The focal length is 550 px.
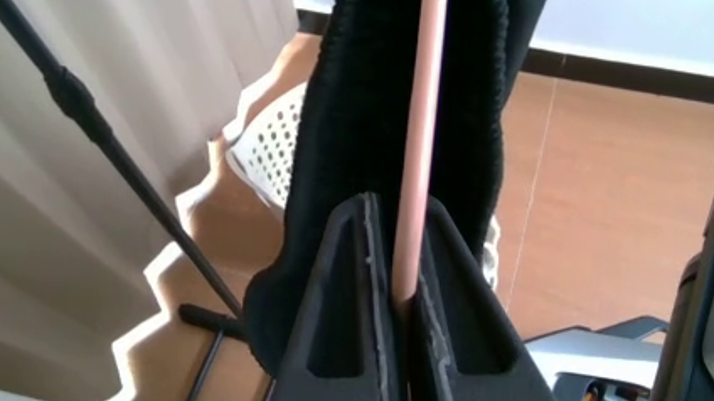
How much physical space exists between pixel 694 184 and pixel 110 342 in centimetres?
145.8

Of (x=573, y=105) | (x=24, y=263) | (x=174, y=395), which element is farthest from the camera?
(x=573, y=105)

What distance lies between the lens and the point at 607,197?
4.645ft

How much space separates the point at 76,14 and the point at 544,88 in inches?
49.31

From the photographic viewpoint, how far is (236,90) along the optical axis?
1455 millimetres

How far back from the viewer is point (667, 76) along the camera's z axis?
58.43 inches

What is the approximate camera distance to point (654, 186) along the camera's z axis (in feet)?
4.640

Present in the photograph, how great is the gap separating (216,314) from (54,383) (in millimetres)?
360

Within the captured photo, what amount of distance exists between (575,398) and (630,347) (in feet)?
0.418

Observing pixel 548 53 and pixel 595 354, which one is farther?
pixel 548 53

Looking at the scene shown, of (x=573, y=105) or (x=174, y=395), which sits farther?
(x=573, y=105)

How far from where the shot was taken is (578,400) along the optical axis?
0.908 m

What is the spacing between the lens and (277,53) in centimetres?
165.1

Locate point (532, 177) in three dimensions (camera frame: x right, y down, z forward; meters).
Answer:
(0.471, -0.061, 1.480)

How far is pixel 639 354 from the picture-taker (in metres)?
0.907

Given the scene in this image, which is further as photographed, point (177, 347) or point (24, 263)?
point (177, 347)

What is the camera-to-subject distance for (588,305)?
126.4 centimetres

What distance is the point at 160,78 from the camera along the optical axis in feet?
3.729

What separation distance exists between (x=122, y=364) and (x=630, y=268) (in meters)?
1.213

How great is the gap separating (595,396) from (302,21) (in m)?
1.364

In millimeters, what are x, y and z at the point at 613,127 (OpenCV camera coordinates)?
(706, -201, 1526)

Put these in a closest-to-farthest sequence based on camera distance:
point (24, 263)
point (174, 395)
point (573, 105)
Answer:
point (24, 263), point (174, 395), point (573, 105)

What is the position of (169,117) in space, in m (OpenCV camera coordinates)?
(-0.411, -0.182, 1.193)
